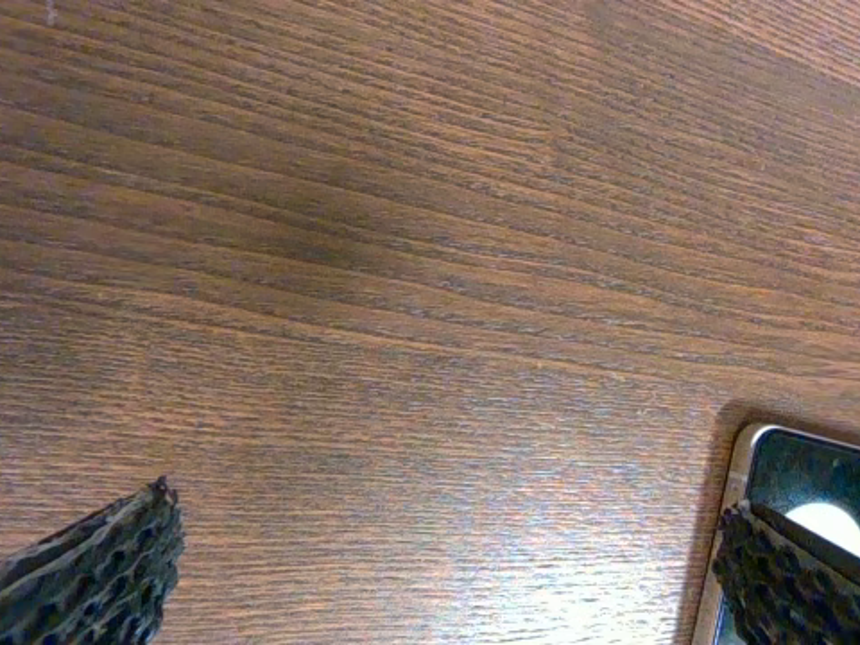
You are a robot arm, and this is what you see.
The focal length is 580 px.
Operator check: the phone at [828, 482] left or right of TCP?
right

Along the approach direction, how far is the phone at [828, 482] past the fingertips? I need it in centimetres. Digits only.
7.0

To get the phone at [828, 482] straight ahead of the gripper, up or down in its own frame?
down

